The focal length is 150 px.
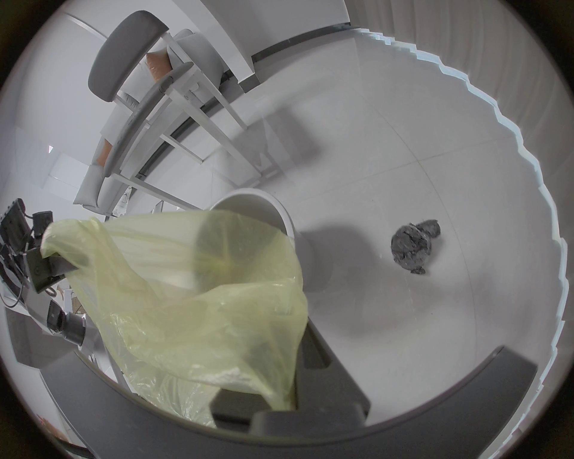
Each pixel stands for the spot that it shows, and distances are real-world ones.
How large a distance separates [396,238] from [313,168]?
0.349 metres

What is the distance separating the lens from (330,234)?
1.384 ft

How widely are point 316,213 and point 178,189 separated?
2.906 feet

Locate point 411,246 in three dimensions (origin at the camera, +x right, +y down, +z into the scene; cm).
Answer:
(20.1, 2.7, 20.9)

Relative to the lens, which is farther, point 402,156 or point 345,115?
point 345,115

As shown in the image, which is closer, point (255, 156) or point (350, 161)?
point (350, 161)

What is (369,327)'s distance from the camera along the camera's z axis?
321mm

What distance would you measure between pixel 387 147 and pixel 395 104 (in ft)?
0.851

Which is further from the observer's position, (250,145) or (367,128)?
(250,145)

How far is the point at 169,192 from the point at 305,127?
955 mm

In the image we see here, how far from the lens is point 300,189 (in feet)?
1.626

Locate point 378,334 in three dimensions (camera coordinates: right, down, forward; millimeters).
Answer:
(227, 261, 307)

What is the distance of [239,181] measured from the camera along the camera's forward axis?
61.8cm

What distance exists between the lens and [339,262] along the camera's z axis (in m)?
0.394

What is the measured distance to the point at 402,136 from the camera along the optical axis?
0.398 meters

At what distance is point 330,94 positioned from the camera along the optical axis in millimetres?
566

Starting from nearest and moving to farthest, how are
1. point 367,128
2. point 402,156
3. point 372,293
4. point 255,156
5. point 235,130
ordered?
1. point 372,293
2. point 402,156
3. point 367,128
4. point 255,156
5. point 235,130

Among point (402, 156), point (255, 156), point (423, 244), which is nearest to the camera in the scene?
point (423, 244)

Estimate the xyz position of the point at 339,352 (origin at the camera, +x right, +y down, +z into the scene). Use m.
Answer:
(0.138, 0.320, 0.329)

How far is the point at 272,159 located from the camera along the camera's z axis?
578 millimetres

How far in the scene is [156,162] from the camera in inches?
49.56

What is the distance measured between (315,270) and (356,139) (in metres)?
0.454

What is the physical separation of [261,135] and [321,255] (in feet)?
1.977
